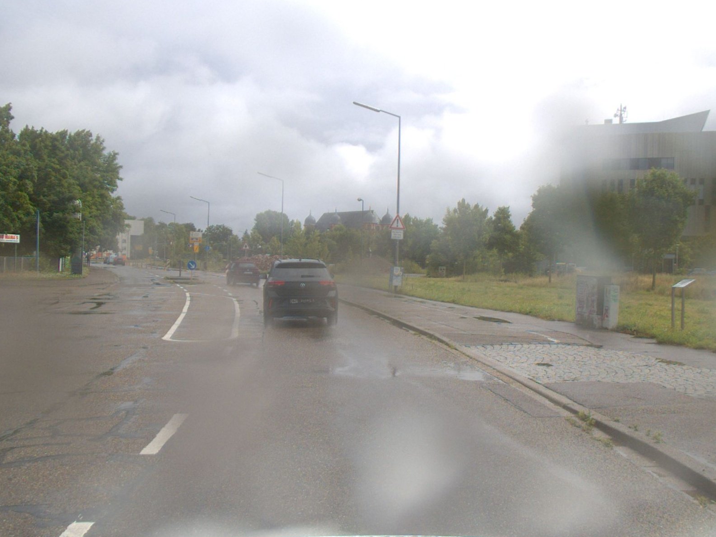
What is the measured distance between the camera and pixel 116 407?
25.5ft

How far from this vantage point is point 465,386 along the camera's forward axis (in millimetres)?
8990

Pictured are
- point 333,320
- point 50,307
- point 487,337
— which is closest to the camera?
point 487,337

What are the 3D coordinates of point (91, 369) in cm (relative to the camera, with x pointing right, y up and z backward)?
(-381, -138, -1044)

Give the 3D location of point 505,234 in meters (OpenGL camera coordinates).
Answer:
(14.60, 3.23, -72.67)

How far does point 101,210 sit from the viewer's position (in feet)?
221

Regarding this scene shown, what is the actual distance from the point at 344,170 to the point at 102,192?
39.9 meters

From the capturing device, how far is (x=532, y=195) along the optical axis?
52.2 meters

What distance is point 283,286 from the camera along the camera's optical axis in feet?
54.3

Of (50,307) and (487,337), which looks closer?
(487,337)

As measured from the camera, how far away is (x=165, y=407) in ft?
25.5

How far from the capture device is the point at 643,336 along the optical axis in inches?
563

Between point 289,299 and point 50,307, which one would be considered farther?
point 50,307

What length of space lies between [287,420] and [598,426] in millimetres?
2933

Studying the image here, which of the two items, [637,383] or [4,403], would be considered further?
[637,383]

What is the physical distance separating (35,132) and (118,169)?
26723 mm

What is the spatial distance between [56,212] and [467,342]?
140 ft

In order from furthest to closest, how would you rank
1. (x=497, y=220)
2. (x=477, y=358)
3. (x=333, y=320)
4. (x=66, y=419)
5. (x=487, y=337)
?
(x=497, y=220), (x=333, y=320), (x=487, y=337), (x=477, y=358), (x=66, y=419)

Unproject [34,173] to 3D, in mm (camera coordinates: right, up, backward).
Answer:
(-19043, 5326, -42987)

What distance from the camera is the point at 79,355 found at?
11.9 metres

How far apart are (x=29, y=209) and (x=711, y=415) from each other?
149ft

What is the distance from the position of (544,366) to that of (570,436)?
13.5 ft

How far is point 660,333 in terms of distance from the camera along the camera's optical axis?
14.0 meters
